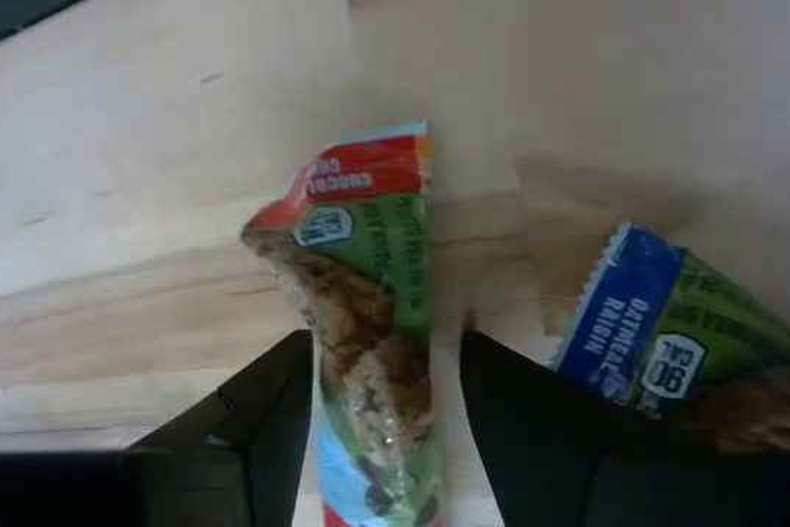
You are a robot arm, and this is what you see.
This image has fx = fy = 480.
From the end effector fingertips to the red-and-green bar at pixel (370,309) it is 0.02m.
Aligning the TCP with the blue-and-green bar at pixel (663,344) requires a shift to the right.
